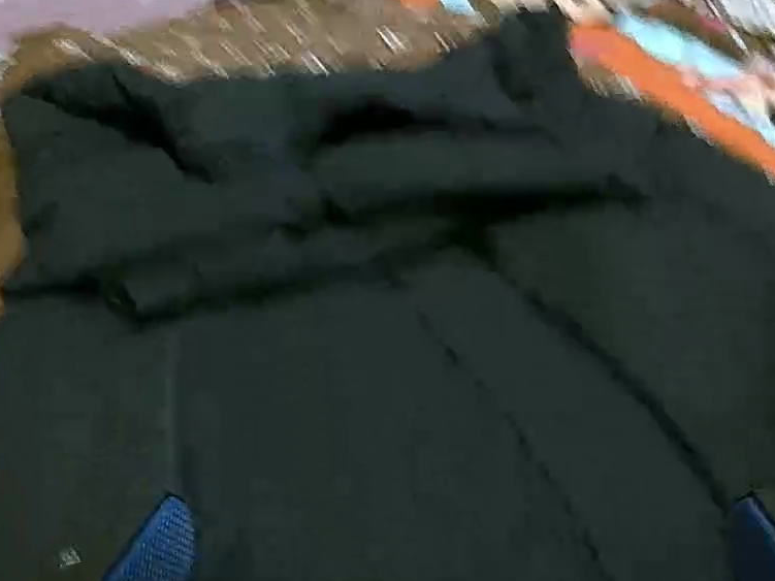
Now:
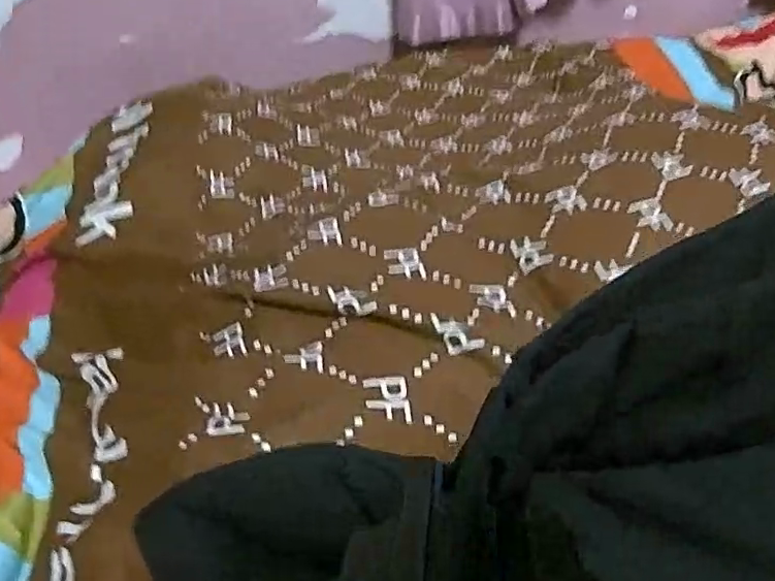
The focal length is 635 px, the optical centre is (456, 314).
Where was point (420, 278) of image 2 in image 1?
hidden
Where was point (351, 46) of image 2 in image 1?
[175, 0]
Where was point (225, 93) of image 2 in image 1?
[73, 33]
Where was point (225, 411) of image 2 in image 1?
hidden
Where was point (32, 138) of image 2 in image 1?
out of view
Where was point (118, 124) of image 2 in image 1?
out of view
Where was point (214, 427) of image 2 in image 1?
hidden
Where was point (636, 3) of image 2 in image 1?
out of view
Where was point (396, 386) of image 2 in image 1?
hidden
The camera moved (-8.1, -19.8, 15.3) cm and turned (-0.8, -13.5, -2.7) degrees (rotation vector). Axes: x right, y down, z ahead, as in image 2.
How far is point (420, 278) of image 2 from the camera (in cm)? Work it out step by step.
Same point in image 1: hidden, so can't triangulate
Depth by eye: about 46.5 cm
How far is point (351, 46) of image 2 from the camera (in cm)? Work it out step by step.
Same point in image 1: (175, 0)
Lens distortion: too large to triangulate
Depth by eye: about 100.4 cm
